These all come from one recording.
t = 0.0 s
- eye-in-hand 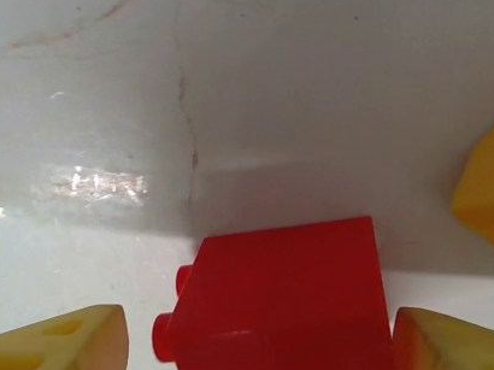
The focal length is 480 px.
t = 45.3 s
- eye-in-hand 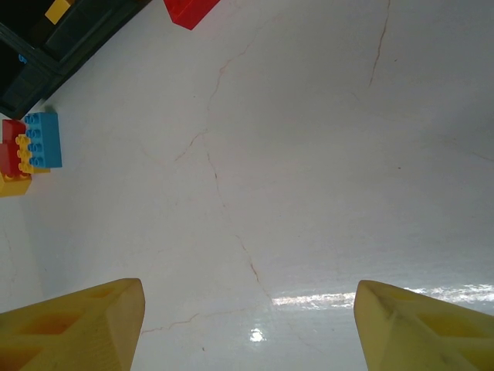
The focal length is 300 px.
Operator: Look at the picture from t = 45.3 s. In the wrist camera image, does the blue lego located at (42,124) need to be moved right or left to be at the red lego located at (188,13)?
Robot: Right.
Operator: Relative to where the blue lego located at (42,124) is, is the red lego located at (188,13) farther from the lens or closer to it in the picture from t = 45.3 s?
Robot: Closer.
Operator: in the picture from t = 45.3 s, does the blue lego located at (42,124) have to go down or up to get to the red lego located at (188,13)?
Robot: Up.
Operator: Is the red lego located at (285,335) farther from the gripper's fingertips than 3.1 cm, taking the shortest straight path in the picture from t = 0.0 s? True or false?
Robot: False.
